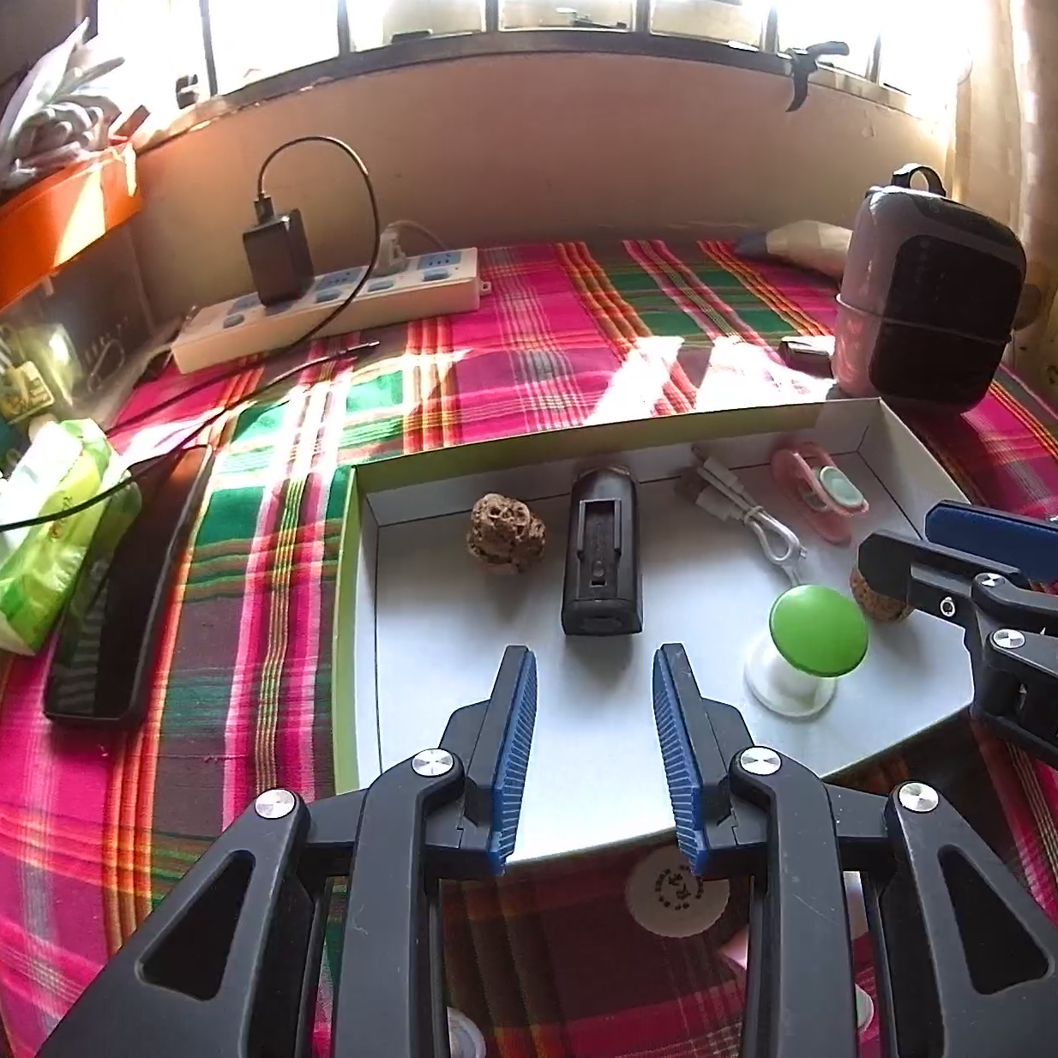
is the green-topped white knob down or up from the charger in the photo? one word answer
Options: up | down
down
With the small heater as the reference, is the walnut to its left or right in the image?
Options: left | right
left
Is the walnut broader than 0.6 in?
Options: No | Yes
Yes
